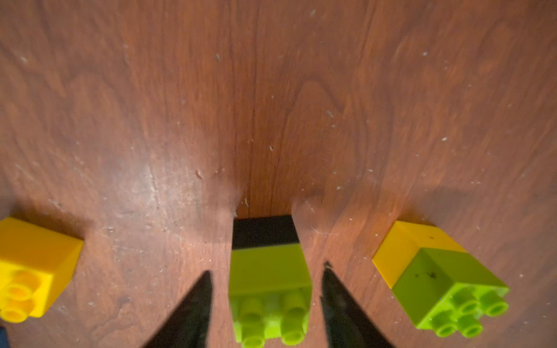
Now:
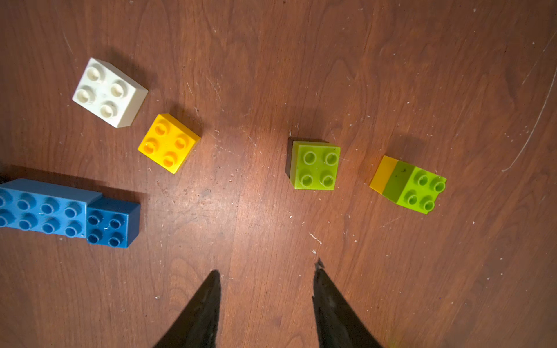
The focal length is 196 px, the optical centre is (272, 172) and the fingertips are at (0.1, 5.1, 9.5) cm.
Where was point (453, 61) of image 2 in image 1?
[547, 50]
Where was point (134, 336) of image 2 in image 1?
out of view
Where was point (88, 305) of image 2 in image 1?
out of view
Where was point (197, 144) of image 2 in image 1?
[82, 249]
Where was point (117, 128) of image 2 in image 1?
out of view
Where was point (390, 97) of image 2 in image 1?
[411, 135]
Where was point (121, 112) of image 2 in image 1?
out of view
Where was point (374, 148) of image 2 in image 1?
[379, 213]
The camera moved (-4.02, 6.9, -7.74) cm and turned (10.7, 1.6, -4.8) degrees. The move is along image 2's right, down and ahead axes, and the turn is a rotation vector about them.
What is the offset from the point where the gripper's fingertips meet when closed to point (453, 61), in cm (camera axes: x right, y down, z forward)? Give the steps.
Match in image 1: (547, 50)
Lens distortion: small
Corrected for the turn = (547, 50) rotated by (-10.7, -1.6, 4.8) degrees = (518, 119)
Disparity in x = 518 - 453 = 65 px
Pixels from centre = 518 - 272 = 246 px
Depth = (focal length * move right - pixels from centre * move ahead) / disparity = (196 * (-4.02) - 246 * (-7.74)) / 65 = (-787.92 - (-1904.04)) / 65 = 1116.12 / 65 = 17.2 cm
Right of the camera ≈ 16.0 cm
Down from the camera ≈ -9.2 cm
From the fingertips = (right, down, depth) - fingertips = (16.0, -9.2, 17.2) - (0.1, 5.1, 9.5) = (15.9, -14.3, 7.7) cm
Would the fingertips close on that exact spot? no
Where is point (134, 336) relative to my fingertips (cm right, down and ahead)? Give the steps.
Match in image 1: out of view, so can't triangulate
Depth ≈ 21.4 cm
Right of the camera ≈ -15.2 cm
Down from the camera ≈ 16.8 cm
From the fingertips = (right, down, depth) - fingertips = (-15.2, 16.8, 21.4) - (0.1, 5.1, 9.5) = (-15.3, 11.7, 11.9) cm
Would the fingertips close on that exact spot? no
